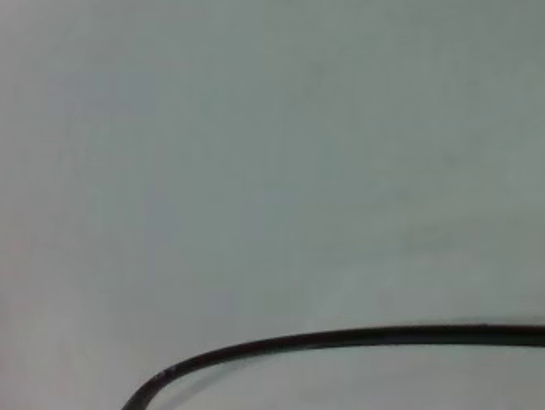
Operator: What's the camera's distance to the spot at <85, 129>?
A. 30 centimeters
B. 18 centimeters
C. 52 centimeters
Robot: A
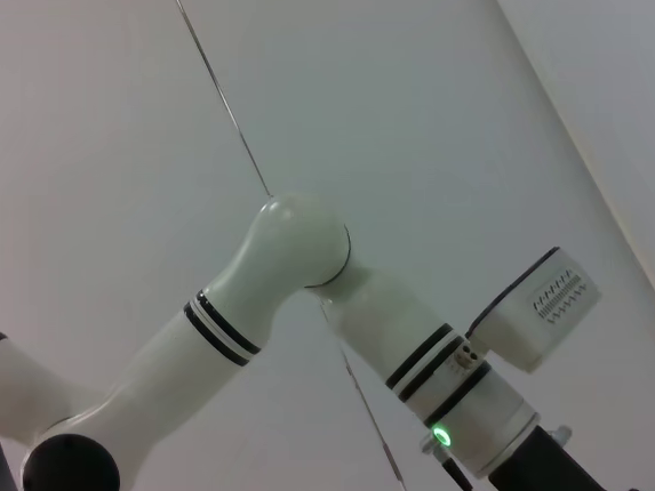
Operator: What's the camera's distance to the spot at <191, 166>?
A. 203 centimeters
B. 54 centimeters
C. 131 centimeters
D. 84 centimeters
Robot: D
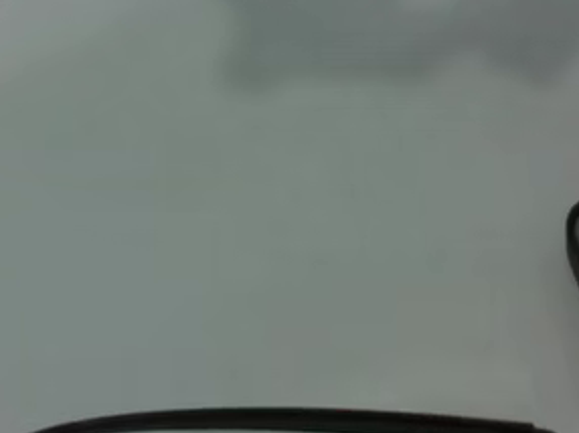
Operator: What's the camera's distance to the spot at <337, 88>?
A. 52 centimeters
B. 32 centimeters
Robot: B
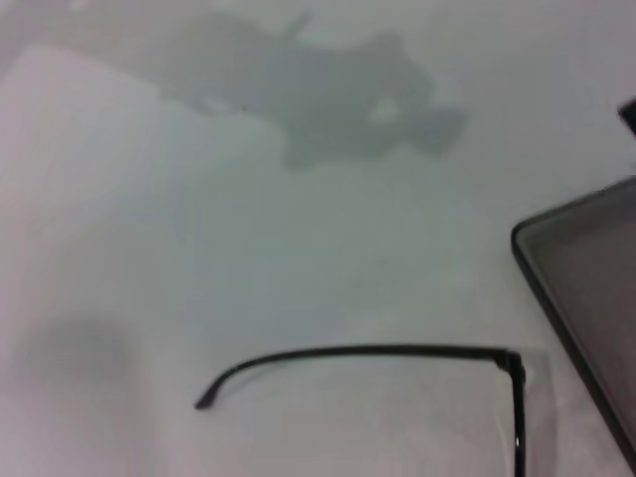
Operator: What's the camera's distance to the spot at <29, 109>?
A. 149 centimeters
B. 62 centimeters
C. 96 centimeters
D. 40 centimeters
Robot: D
